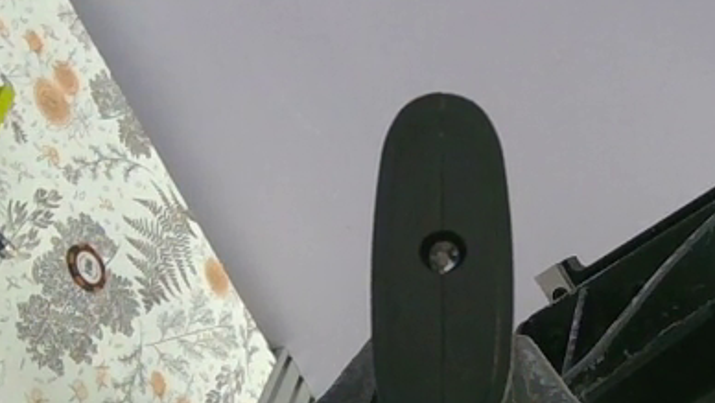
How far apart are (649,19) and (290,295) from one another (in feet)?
1.561

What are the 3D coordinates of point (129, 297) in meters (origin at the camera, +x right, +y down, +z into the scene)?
(-0.189, 0.082, 0.699)

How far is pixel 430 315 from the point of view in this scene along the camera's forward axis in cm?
8.3

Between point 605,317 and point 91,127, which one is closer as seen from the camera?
point 605,317

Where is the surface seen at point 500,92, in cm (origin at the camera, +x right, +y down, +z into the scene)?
(14.2, -10.6, 77.1)

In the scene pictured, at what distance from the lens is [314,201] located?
849 millimetres

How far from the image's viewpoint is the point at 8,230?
599 mm

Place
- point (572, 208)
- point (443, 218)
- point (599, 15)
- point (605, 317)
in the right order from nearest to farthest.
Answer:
1. point (443, 218)
2. point (605, 317)
3. point (599, 15)
4. point (572, 208)

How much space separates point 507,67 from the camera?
2.495 feet

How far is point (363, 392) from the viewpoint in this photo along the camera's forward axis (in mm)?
105

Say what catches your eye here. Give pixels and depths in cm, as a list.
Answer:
- remote control [439, 260]: 8.5 cm

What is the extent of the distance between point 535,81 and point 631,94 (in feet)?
0.309

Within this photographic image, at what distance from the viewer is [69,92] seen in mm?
731

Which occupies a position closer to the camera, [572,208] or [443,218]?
[443,218]

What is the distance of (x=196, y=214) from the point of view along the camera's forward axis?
87.5 cm

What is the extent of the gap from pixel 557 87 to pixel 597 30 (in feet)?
0.214

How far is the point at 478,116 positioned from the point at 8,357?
0.537 meters

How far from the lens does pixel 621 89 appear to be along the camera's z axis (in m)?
0.747
